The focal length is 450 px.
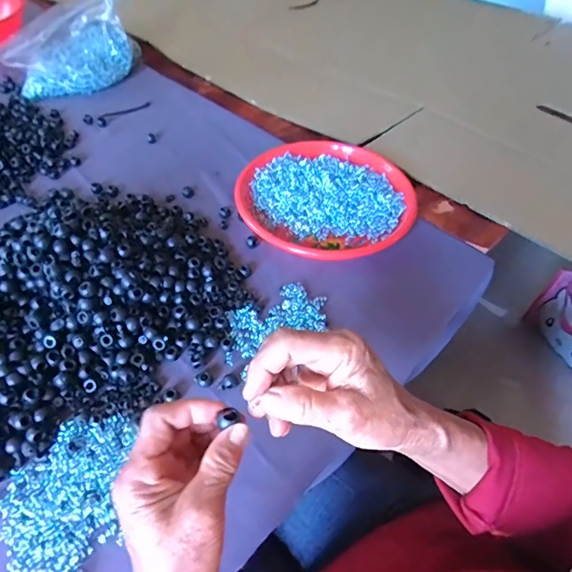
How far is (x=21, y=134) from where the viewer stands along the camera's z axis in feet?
2.220

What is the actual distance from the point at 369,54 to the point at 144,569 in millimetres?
1215

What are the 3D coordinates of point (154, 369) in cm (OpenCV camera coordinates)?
(-13.3, 8.4, 45.0)

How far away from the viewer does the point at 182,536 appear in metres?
0.237

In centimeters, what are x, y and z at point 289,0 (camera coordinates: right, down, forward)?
(1.0, -77.0, 120.6)

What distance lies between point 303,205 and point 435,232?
0.181 metres

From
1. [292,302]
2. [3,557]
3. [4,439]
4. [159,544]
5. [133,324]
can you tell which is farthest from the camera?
[292,302]

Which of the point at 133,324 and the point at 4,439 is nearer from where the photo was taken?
the point at 4,439

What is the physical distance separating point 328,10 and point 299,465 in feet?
3.920

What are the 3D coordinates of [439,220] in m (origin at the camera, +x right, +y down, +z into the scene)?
(0.211, -0.090, 0.613)

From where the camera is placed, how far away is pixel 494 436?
31.7cm

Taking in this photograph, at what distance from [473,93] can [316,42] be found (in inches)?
18.03

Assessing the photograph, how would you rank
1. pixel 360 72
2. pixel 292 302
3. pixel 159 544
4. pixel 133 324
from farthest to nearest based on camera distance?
pixel 360 72, pixel 292 302, pixel 133 324, pixel 159 544

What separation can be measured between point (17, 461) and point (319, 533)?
303 millimetres

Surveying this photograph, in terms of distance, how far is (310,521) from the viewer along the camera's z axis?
1.582ft

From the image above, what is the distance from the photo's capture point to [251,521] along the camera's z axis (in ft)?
1.236

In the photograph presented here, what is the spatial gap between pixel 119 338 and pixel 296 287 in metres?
0.201

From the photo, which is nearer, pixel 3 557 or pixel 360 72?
pixel 3 557

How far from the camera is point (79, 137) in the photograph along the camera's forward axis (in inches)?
28.23

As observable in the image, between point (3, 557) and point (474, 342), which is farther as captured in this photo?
point (474, 342)

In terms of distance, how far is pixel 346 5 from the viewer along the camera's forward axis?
1167 mm

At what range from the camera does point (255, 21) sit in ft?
4.174

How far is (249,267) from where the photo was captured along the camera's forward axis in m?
0.541
